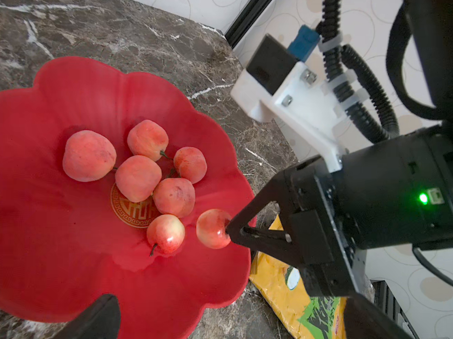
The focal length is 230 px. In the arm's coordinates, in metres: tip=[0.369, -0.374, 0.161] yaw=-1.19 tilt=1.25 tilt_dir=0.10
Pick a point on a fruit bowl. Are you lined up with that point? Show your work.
Fruit bowl: pixel (28, 201)
Going straight down, the gripper lands at: (135, 332)
Error right in the picture ≈ -0.090 m
Error up in the picture ≈ 0.069 m
Picture right, in the arm's axes = (cos(yaw), sin(yaw)) = (cos(-1.19), sin(-1.19)) = (0.372, -0.928)
Picture up, in the arm's axes = (-sin(yaw), cos(yaw)) = (0.928, 0.372)
Move = error right × picture right + error up × picture up = -0.090 × (0.372, -0.928) + 0.069 × (0.928, 0.372) = (0.031, 0.109) m
Target = tip + move = (0.369, -0.374) + (0.031, 0.109) = (0.400, -0.265) m
Length of the move = √(0.031² + 0.109²) = 0.113 m
Lined up (within 0.02 m)? 0.113 ≥ 0.02, so no
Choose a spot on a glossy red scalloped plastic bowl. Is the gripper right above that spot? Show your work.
Glossy red scalloped plastic bowl: pixel (22, 120)
Going straight down, the gripper lands at: (135, 332)
Error right in the picture ≈ -0.117 m
Error up in the picture ≈ 0.117 m
Picture right, in the arm's axes = (cos(yaw), sin(yaw)) = (cos(-1.19), sin(-1.19)) = (0.372, -0.928)
Picture up, in the arm's axes = (-sin(yaw), cos(yaw)) = (0.928, 0.372)
Move = error right × picture right + error up × picture up = -0.117 × (0.372, -0.928) + 0.117 × (0.928, 0.372) = (0.065, 0.152) m
Target = tip + move = (0.369, -0.374) + (0.065, 0.152) = (0.434, -0.222) m
Length of the move = √(0.065² + 0.152²) = 0.165 m
Lined up (within 0.02 m)? 0.165 ≥ 0.02, so no
